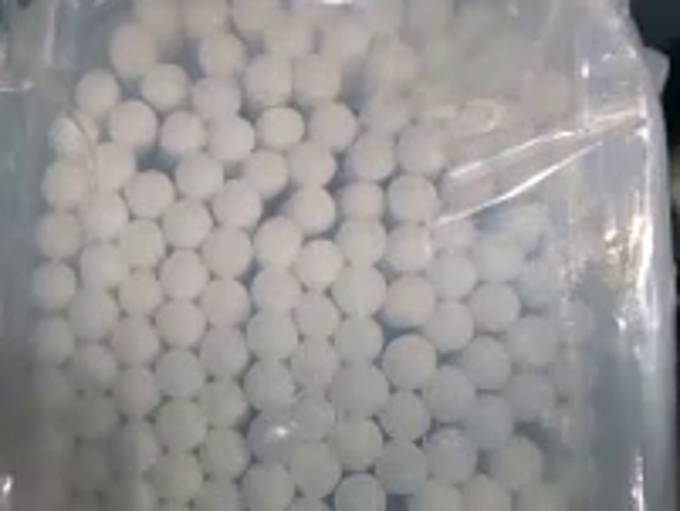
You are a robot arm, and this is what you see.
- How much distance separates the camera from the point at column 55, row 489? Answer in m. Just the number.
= 0.099
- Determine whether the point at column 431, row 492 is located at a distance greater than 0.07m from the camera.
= yes
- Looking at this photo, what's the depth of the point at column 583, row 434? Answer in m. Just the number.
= 0.105
